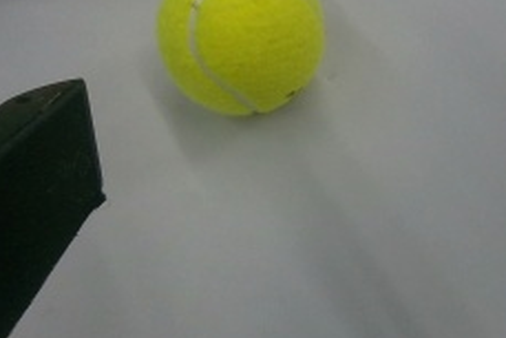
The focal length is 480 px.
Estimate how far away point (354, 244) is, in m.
0.183
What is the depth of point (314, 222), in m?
0.188
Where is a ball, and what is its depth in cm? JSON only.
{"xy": [241, 29], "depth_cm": 16.5}
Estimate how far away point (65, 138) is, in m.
0.079
